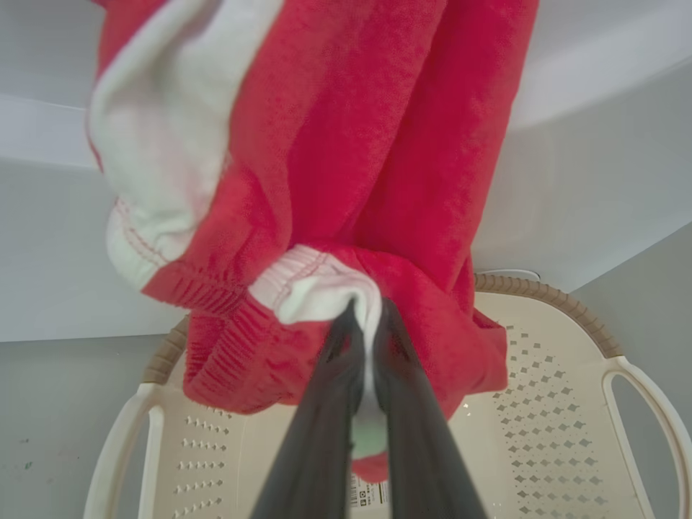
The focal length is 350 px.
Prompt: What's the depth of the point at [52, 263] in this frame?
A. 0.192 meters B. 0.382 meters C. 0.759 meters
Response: A. 0.192 meters

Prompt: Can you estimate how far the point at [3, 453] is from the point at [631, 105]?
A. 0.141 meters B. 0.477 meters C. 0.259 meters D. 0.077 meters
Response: B. 0.477 meters

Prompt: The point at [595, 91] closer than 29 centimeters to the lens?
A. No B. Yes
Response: B. Yes

